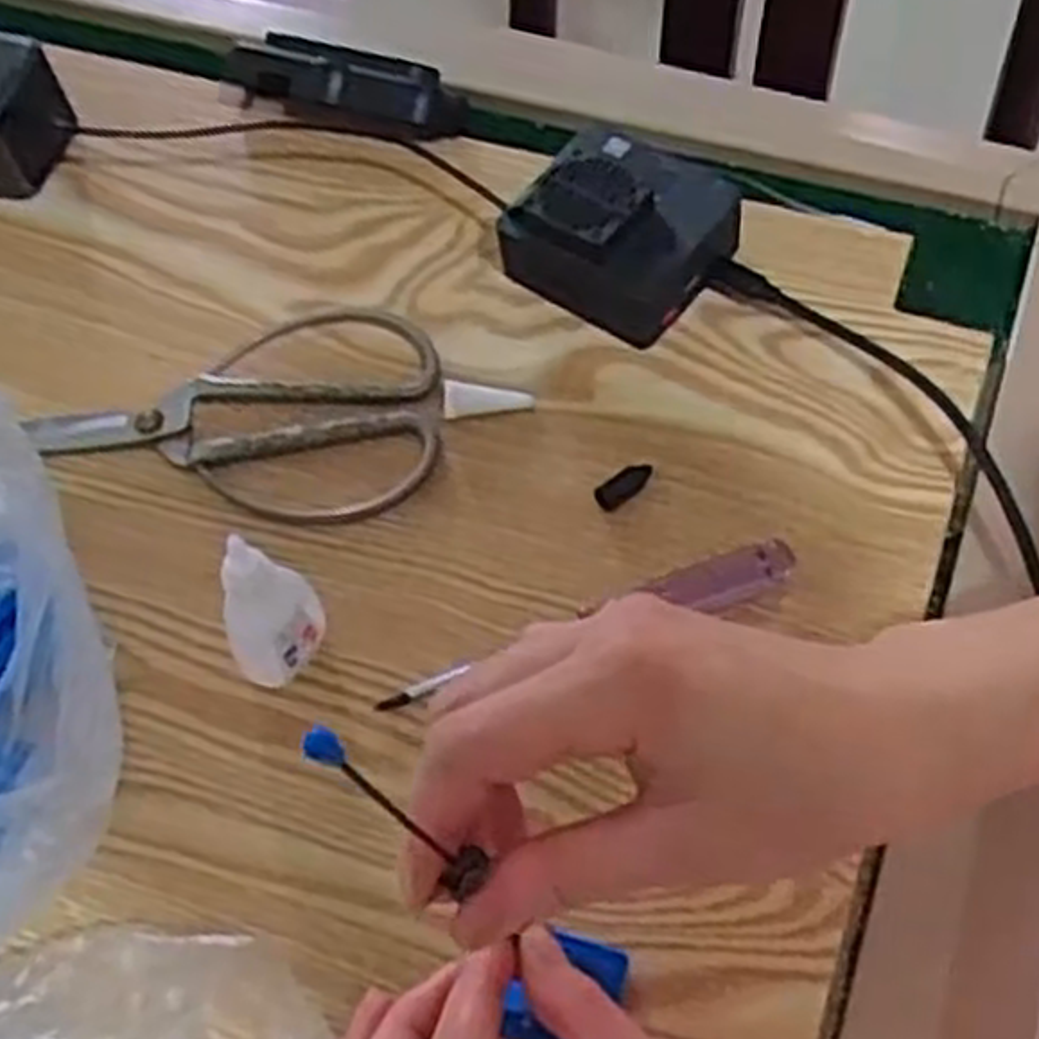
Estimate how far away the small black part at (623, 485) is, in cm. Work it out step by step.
Edges: (597, 505), (652, 466)
Physical size ≈ 2.5 cm
Size in pixels = √((652 − 597)² + (505 − 466)²) = 67 px
Focal length ≈ 1350 px
Depth = focal length × physical size / size in pixels = 1350 × 2.5 / 67 = 50.4 cm
